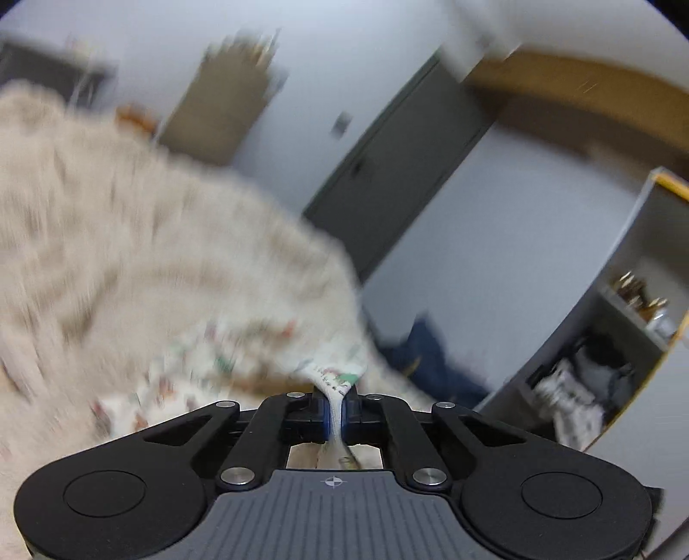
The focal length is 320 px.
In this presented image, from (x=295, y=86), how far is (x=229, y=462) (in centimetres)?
208.1

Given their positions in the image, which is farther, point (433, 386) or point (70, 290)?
point (433, 386)

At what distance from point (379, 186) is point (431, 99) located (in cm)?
77.8

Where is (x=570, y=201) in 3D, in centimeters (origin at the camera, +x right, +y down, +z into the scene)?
(132.2, -59.9, 137.3)

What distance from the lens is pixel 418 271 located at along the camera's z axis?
2.12 m

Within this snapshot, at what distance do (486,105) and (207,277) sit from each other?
2.54 metres

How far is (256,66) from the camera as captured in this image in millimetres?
1169

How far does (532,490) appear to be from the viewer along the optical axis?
0.05m

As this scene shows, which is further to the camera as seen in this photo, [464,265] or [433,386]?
[464,265]

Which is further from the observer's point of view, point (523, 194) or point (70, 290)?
point (523, 194)

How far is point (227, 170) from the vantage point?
1787mm

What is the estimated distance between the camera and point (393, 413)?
93 mm

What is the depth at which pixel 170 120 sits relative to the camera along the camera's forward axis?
1.18 m

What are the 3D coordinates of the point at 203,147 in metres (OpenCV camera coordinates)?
(-0.632, -0.777, 1.330)

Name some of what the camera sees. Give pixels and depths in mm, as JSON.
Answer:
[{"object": "grey door", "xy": [388, 172], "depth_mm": 2116}, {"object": "blanket", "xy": [129, 241], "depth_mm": 464}]

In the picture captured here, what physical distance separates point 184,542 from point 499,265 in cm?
187.4

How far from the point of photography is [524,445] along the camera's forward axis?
0.07 meters

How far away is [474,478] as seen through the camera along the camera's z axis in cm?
5.7
